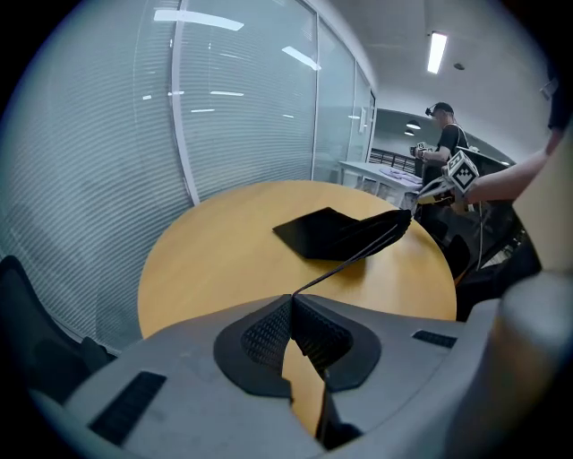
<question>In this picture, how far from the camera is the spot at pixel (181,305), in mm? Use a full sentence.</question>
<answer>In camera coordinates, the spot at pixel (181,305) has a depth of 200 millimeters.</answer>
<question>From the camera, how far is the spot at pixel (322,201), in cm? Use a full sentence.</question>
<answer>Looking through the camera, the spot at pixel (322,201) is about 57.1 centimeters away.</answer>
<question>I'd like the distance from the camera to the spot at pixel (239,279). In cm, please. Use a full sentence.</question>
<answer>Along the camera's viewing axis, the spot at pixel (239,279) is 26.0 centimeters out.</answer>
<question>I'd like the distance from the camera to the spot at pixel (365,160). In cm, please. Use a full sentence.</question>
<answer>Along the camera's viewing axis, the spot at pixel (365,160) is 315.0 centimeters out.</answer>
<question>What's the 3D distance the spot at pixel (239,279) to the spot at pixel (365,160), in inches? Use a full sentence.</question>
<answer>The real-world distance between the spot at pixel (239,279) and the spot at pixel (365,160) is approximately 162.3 inches.</answer>
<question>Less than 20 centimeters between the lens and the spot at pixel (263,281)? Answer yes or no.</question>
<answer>no</answer>
